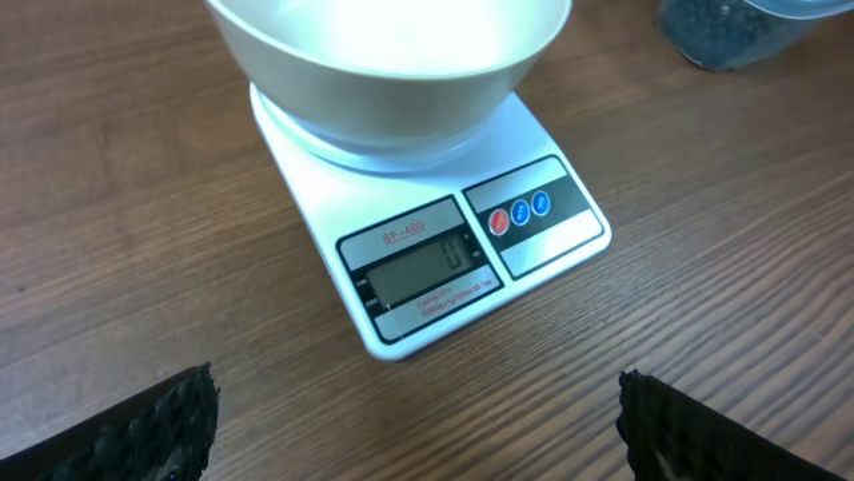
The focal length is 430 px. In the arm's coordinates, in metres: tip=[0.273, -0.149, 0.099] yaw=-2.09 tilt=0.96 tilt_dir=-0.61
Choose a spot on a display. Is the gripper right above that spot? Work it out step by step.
Display: at (424, 266)
Spot straight below the gripper: (389, 436)
Gap right in the picture: about 0.012 m
Gap up in the picture: about 0.075 m
Picture right, in the arm's axes = (cos(yaw), sin(yaw)) = (cos(-2.09), sin(-2.09)) = (-0.496, -0.868)
Picture up, in the arm's axes = (-sin(yaw), cos(yaw)) = (0.868, -0.496)
Move = gap right * picture right + gap up * picture up = 0.012 * (-0.496, -0.868) + 0.075 * (0.868, -0.496) = (0.059, -0.048) m
Target = tip + move = (0.273, -0.149) + (0.059, -0.048) = (0.332, -0.197) m
Length of the move = sqrt(0.059^2 + (-0.048)^2) = 0.076 m
Lined up (within 0.02 m)? 0.076 >= 0.02, so no
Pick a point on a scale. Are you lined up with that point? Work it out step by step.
Scale: at (443, 238)
Spot straight below the gripper: (389, 436)
Gap right in the picture: about 0.021 m
Gap up in the picture: about 0.092 m
Picture right, in the arm's axes = (cos(yaw), sin(yaw)) = (cos(-2.09), sin(-2.09)) = (-0.496, -0.868)
Picture up, in the arm's axes = (-sin(yaw), cos(yaw)) = (0.868, -0.496)
Move = gap right * picture right + gap up * picture up = 0.021 * (-0.496, -0.868) + 0.092 * (0.868, -0.496) = (0.069, -0.064) m
Target = tip + move = (0.273, -0.149) + (0.069, -0.064) = (0.342, -0.213) m
Length of the move = sqrt(0.069^2 + (-0.064)^2) = 0.094 m
Lined up (within 0.02 m)? 0.094 >= 0.02, so no
